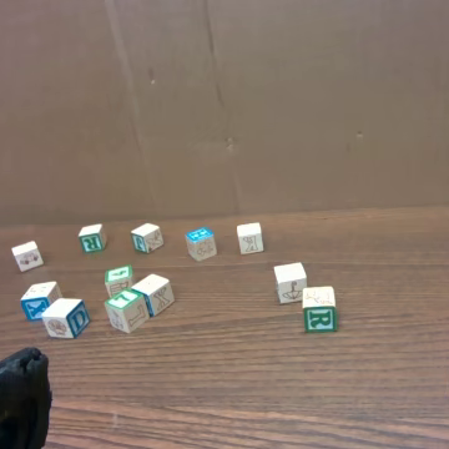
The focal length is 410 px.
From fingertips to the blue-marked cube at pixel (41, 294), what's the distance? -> 17.3 inches
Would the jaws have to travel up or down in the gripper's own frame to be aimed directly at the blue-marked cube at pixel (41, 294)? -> down
